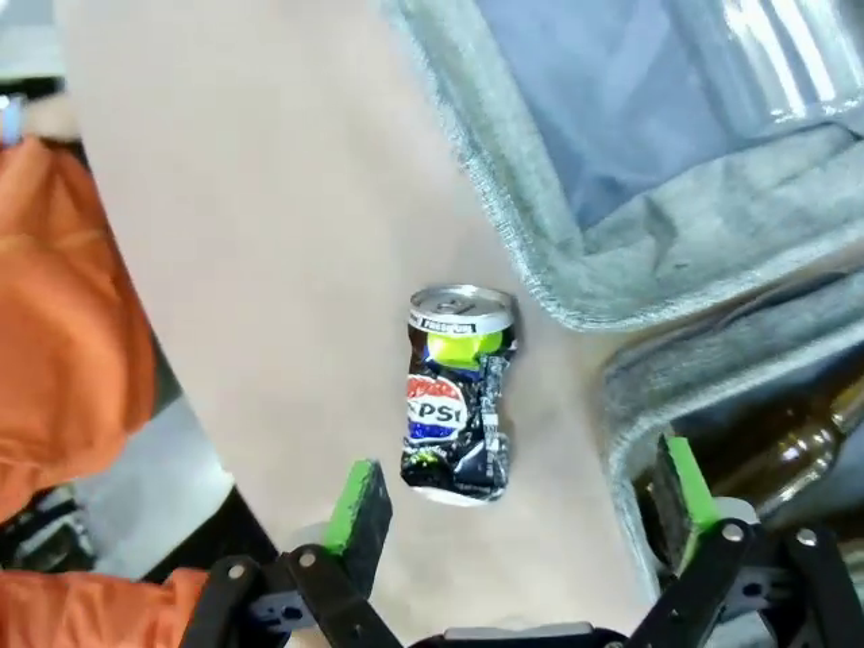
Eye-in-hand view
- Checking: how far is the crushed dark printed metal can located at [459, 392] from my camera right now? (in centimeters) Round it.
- 26 cm
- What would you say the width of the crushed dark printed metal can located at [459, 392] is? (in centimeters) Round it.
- 5 cm
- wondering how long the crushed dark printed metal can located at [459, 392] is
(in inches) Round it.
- 5 in
